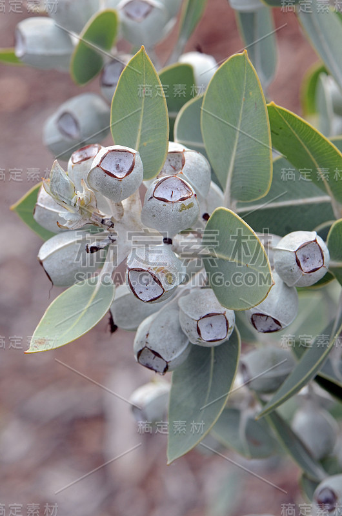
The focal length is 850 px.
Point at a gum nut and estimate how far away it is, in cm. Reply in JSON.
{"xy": [161, 341], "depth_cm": 28.8}
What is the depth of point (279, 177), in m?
0.327
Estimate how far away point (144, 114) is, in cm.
27.9
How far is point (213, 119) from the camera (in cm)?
29.6
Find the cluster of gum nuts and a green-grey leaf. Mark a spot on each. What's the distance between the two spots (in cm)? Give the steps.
Cluster of gum nuts: at (166, 266), depth ~ 26.0 cm
Green-grey leaf: at (237, 131), depth ~ 28.9 cm
Offset in the image plane ~ 5.2 cm
Depth offset = 28.9 - 26.0 = 2.9 cm
Straight-line distance = sqrt(offset in the image plane**2 + depth offset**2) = sqrt(5.2**2 + 2.9**2) = 6.0 cm
